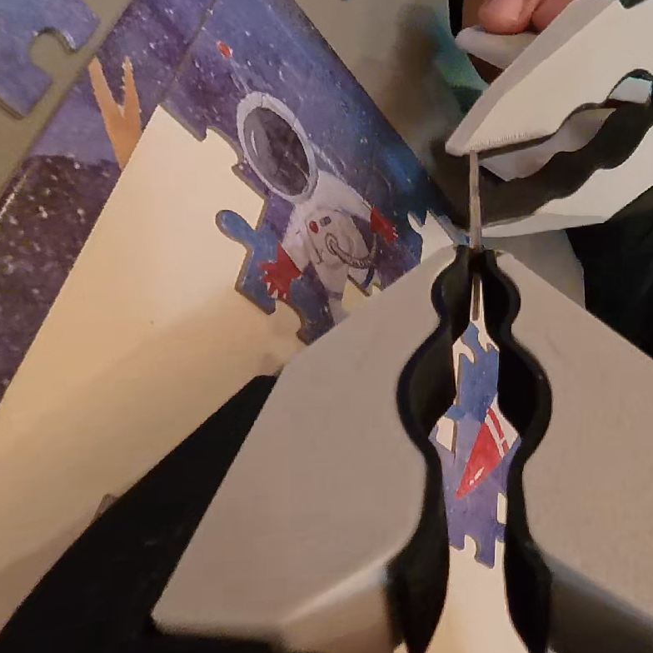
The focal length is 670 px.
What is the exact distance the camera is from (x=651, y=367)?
3.51 inches

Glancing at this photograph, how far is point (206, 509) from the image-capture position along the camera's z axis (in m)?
0.08

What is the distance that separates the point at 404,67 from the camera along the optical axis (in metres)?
0.25

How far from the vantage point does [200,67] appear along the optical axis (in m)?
0.17

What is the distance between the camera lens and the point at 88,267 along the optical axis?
0.13 m
